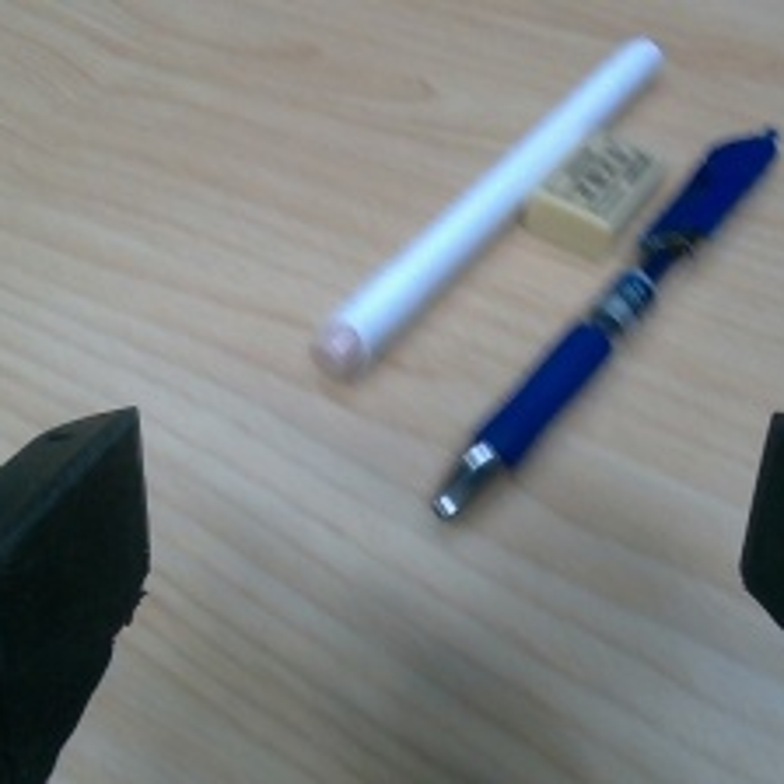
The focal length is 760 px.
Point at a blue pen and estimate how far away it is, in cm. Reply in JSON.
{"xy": [740, 159], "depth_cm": 19.6}
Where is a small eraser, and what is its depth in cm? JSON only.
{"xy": [586, 201], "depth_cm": 18.2}
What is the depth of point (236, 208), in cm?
20.1
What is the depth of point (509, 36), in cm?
24.4
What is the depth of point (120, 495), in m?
0.087
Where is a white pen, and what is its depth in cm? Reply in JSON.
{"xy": [362, 327], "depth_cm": 16.5}
